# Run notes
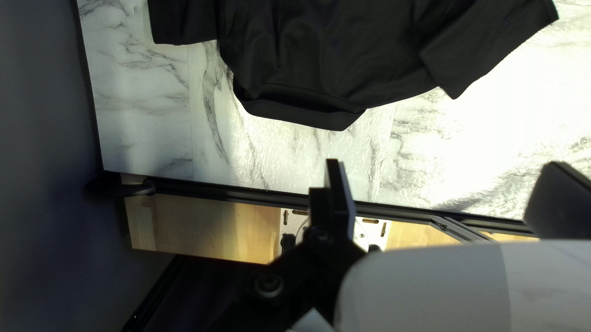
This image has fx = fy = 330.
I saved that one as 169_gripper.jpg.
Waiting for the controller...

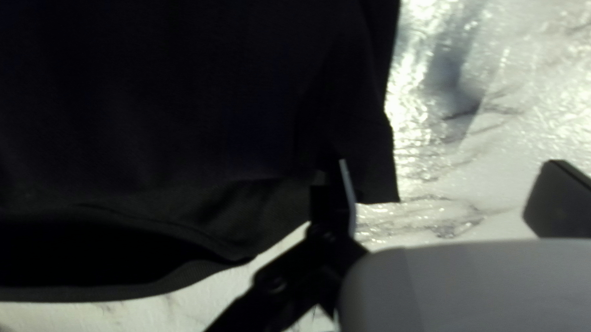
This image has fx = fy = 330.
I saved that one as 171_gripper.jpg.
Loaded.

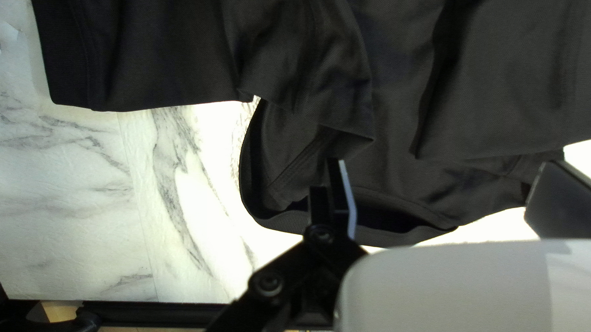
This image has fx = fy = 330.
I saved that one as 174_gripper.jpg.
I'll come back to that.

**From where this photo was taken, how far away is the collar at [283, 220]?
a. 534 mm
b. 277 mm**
b. 277 mm

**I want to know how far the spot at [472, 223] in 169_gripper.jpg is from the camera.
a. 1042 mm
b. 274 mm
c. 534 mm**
c. 534 mm

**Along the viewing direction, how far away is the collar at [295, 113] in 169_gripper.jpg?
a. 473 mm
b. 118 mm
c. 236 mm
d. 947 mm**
a. 473 mm

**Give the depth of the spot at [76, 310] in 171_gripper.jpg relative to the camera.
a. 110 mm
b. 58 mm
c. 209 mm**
c. 209 mm

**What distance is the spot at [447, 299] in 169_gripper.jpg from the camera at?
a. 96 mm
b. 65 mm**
b. 65 mm

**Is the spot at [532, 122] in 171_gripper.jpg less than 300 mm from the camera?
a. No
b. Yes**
b. Yes

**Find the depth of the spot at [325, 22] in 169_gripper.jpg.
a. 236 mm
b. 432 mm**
b. 432 mm

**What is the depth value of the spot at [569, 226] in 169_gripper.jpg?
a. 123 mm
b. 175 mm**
a. 123 mm

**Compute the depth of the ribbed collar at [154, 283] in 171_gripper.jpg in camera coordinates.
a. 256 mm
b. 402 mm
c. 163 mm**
c. 163 mm

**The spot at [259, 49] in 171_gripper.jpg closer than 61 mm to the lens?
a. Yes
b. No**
b. No

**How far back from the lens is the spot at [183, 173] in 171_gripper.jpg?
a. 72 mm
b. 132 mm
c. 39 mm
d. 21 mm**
b. 132 mm

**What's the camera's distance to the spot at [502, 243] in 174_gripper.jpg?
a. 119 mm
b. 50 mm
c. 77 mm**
c. 77 mm

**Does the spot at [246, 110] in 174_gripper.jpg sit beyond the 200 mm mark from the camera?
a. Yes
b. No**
a. Yes

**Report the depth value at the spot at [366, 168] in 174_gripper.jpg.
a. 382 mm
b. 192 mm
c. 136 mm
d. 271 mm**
d. 271 mm

